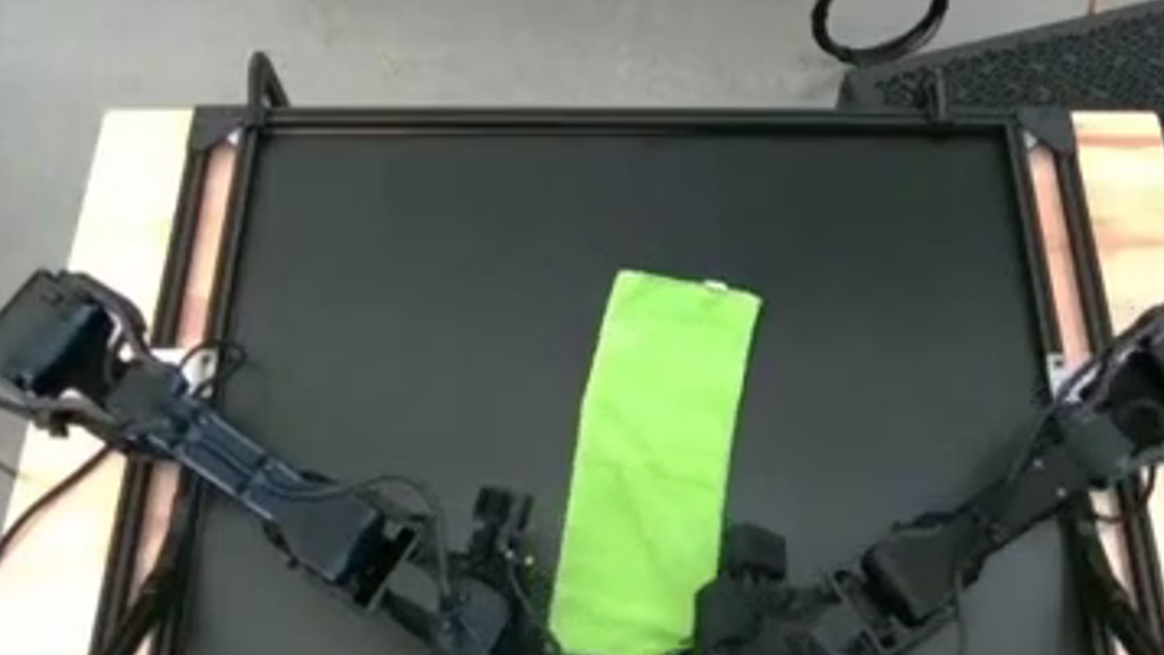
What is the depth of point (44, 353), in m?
0.665
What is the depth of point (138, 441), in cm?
66.5
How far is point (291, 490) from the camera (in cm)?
73.9
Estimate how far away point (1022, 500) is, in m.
0.696
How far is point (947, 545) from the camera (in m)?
0.740
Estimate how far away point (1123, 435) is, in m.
0.657
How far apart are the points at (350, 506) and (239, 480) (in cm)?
8.7
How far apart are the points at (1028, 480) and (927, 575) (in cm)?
11.0
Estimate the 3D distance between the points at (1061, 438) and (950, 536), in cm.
11.6
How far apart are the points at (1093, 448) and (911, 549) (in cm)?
16.0
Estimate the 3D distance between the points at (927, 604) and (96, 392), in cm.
63.5
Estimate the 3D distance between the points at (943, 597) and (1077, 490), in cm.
13.4
